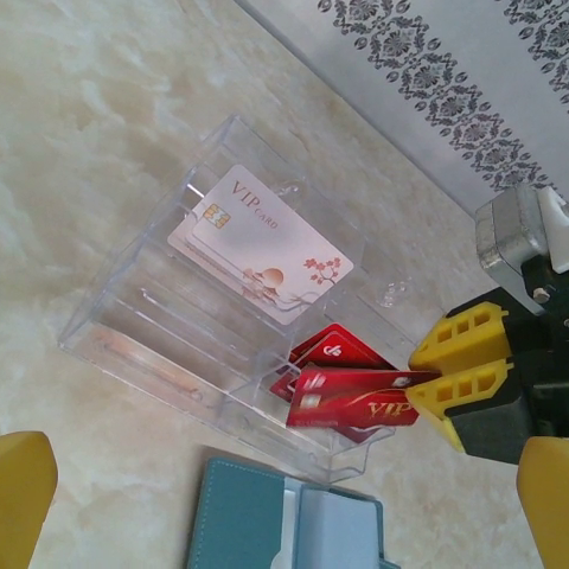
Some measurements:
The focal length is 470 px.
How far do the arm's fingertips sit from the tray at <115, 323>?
7.1 inches

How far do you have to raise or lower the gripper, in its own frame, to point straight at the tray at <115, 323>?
down 2.1 inches

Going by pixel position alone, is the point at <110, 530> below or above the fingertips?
below

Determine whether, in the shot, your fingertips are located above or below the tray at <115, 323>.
below

